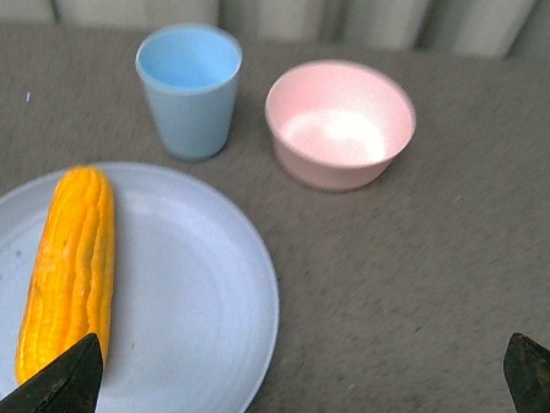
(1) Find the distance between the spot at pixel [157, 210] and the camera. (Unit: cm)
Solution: I'd say 36.6 cm.
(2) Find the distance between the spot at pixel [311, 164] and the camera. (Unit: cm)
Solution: I'd say 37.4 cm.
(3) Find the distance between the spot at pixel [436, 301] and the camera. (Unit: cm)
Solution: I'd say 35.1 cm.
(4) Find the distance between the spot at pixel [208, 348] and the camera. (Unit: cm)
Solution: I'd say 30.9 cm.
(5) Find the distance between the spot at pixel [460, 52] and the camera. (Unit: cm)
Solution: I'd say 55.7 cm.
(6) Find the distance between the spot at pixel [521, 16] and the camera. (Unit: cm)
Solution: I'd say 51.9 cm.
